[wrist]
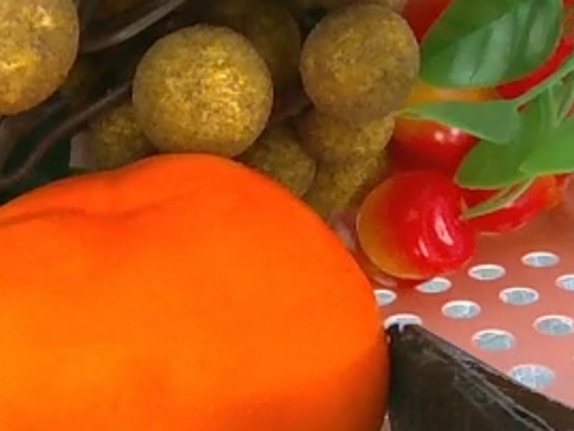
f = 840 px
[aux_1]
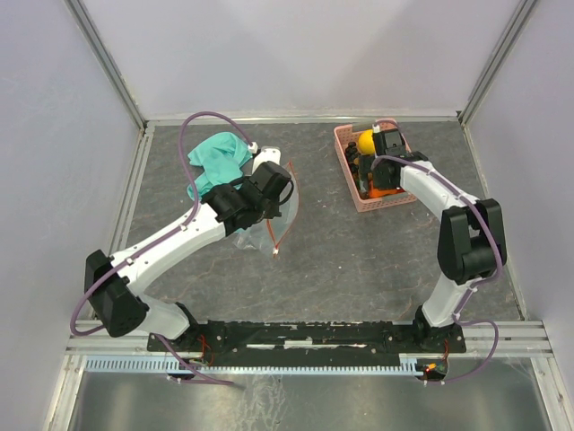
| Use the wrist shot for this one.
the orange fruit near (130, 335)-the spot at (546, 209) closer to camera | The orange fruit near (130, 335) |
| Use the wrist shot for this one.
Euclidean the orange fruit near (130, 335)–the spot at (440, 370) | 4.6 cm |
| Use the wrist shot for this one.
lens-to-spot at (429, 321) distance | 20.3 cm |
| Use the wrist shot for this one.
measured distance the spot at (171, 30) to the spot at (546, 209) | 12.5 cm |
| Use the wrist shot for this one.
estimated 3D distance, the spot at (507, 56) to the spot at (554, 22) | 1.1 cm |
